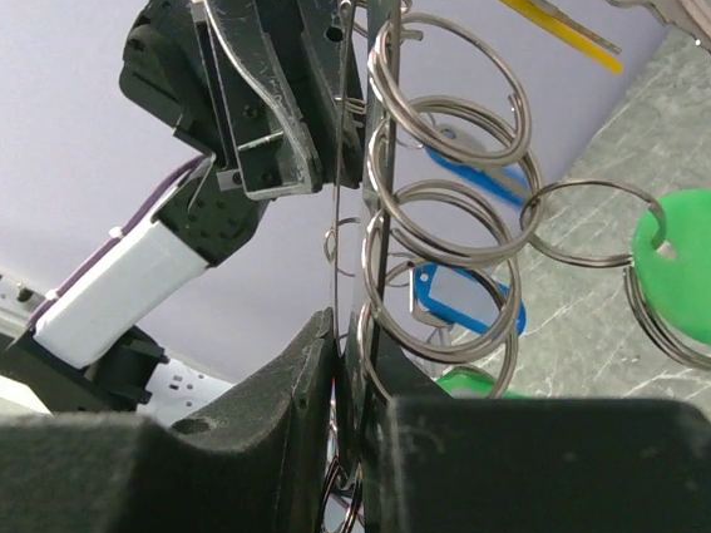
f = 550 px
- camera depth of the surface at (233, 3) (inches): 9.4
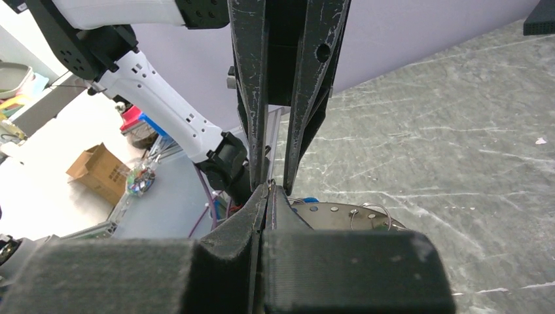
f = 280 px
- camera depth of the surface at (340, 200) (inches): 18.8
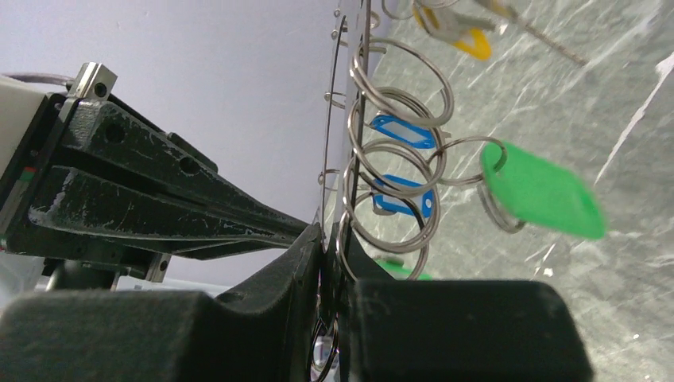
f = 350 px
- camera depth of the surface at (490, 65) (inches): 14.9
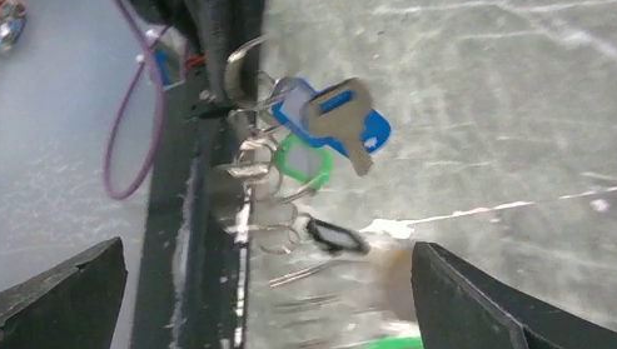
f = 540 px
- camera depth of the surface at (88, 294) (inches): 4.7
